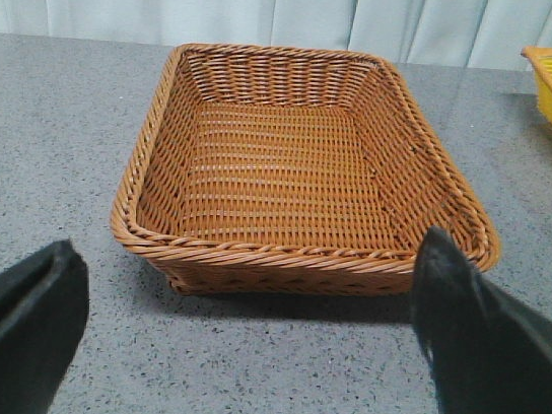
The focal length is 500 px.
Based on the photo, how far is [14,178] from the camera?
42.2 cm

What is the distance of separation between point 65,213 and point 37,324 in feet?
1.10

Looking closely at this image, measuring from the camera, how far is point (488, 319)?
83 mm

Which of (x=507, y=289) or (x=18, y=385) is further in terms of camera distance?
(x=507, y=289)

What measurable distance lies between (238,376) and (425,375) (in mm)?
112

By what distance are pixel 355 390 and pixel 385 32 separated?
0.56m

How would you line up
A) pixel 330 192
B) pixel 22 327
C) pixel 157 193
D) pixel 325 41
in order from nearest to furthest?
pixel 22 327, pixel 157 193, pixel 330 192, pixel 325 41

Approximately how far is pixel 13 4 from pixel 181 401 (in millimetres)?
625

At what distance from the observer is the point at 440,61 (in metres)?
0.76

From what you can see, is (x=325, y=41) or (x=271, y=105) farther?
(x=325, y=41)

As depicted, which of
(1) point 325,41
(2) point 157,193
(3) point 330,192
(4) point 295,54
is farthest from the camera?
(1) point 325,41

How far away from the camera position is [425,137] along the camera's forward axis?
411 mm

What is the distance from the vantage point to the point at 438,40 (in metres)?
0.74

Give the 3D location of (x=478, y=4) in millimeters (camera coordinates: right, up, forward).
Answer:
(294, 294, 717)

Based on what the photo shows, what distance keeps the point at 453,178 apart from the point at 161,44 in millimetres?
505

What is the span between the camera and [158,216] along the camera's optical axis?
0.35 meters

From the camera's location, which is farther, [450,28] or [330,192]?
[450,28]

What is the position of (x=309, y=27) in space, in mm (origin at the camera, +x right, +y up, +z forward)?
(50, 261, 711)

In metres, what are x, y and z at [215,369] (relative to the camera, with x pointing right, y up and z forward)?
(-0.035, -0.094, 0.298)

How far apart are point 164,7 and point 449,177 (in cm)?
49.8

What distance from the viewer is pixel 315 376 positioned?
0.30 m

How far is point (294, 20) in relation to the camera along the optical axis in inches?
27.65

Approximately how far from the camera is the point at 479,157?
20.82 inches
